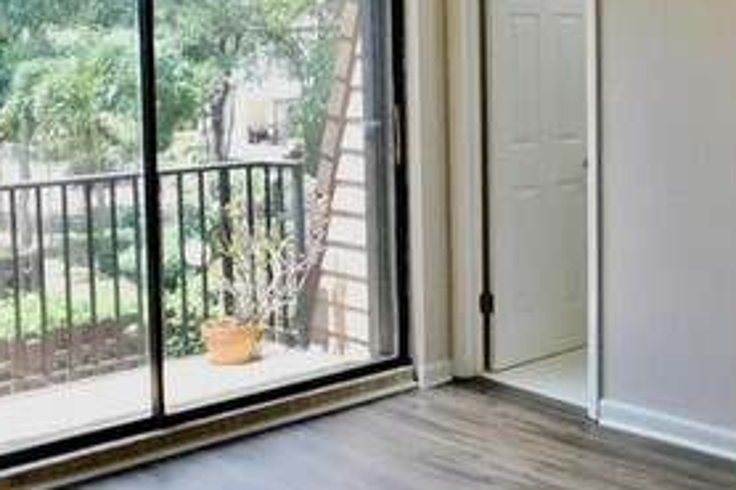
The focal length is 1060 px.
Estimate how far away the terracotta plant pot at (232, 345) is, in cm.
464.1
